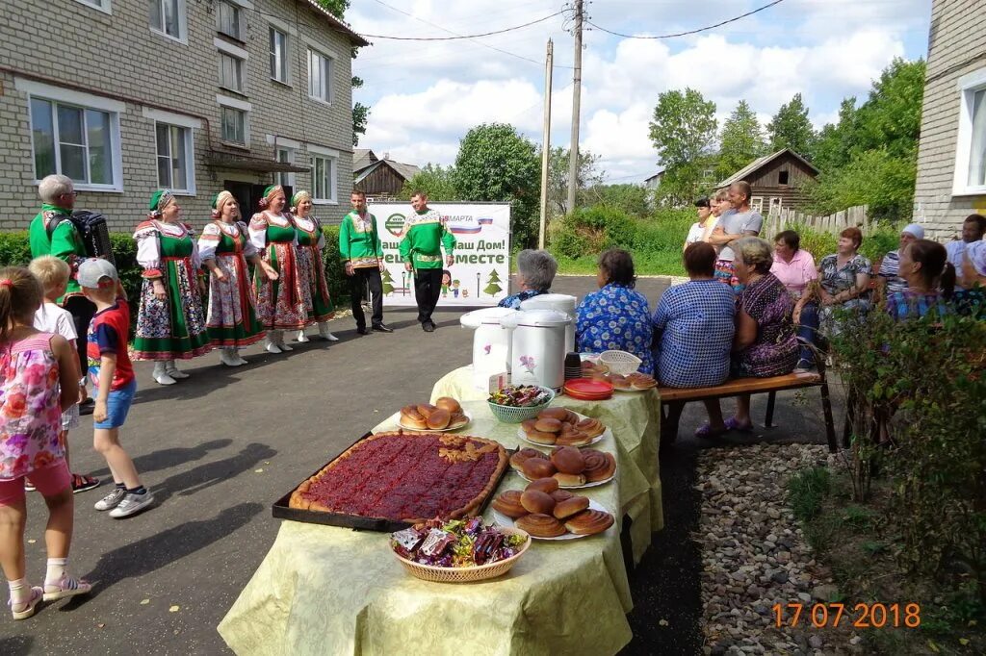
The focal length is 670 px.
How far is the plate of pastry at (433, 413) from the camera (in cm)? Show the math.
Opposite edges: (399, 421), (464, 411)
Real size: about 29.7 cm
Size in pixels = sqrt((464 - 399)^2 + (421 - 411)^2) = 66 px
Depth = focal length * real size / size in pixels = 670 * 29.7 / 66 = 301.5 cm
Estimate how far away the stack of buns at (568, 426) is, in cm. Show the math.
Opposite edges: (521, 426), (605, 427)
Real size: about 36.6 cm
Size in pixels = sqrt((605 - 521)^2 + (427 - 426)^2) = 84 px
Depth = focal length * real size / size in pixels = 670 * 36.6 / 84 = 291.9 cm
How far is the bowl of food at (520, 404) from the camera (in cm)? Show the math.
Opposite edges: (493, 414), (553, 390)
Real size: about 30.5 cm
Size in pixels = sqrt((553 - 493)^2 + (414 - 390)^2) = 65 px
Depth = focal length * real size / size in pixels = 670 * 30.5 / 65 = 314.4 cm
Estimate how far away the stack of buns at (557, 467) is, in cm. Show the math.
Opposite edges: (509, 465), (616, 465)
Real size: about 40.0 cm
Size in pixels = 616 - 509 = 107 px
Depth = focal length * real size / size in pixels = 670 * 40.0 / 107 = 250.5 cm
